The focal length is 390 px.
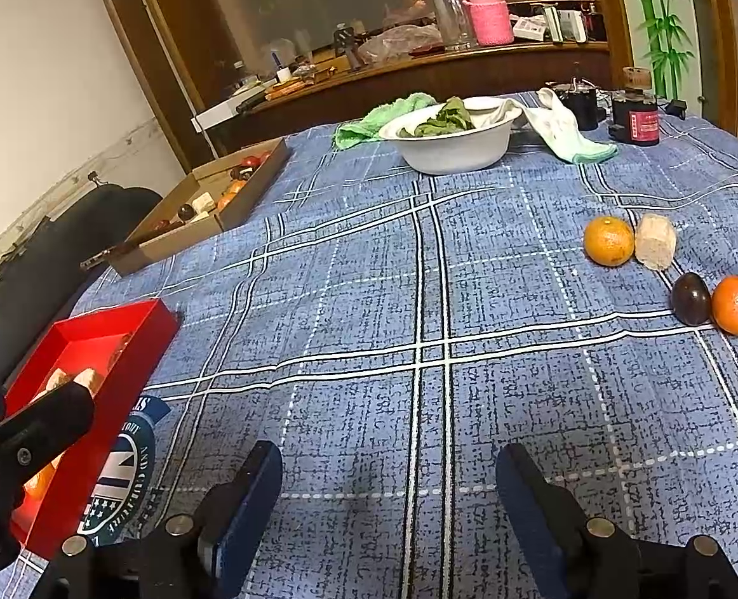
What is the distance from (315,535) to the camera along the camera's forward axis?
0.467 feet

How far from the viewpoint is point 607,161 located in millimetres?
311

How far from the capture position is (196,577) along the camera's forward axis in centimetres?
5.6

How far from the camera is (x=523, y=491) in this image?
0.079 metres

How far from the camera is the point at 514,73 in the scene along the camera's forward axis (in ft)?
2.204

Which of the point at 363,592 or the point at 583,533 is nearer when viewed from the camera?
the point at 583,533

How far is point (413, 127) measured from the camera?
0.411 meters

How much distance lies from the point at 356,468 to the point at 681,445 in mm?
147

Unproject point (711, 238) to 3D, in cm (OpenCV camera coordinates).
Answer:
(23.6, -5.2, 19.2)

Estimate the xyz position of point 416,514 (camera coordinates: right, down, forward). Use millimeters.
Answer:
(18, 86, 138)

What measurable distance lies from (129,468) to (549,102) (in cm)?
53.4

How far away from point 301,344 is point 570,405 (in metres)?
0.161

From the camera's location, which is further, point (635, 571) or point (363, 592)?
point (363, 592)

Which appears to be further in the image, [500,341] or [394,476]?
[500,341]

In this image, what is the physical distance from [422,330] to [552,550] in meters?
0.165

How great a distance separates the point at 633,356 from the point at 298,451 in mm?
174

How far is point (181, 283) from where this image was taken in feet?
1.266

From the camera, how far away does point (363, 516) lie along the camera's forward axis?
5.68 inches

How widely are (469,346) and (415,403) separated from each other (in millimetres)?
44

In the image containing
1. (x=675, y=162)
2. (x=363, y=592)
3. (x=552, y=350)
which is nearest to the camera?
(x=363, y=592)

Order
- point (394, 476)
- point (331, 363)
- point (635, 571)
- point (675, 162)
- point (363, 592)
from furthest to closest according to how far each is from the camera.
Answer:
point (675, 162), point (331, 363), point (394, 476), point (363, 592), point (635, 571)

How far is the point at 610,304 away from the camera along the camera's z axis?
187 mm

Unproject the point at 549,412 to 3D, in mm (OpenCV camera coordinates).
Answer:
(80, 48, 154)
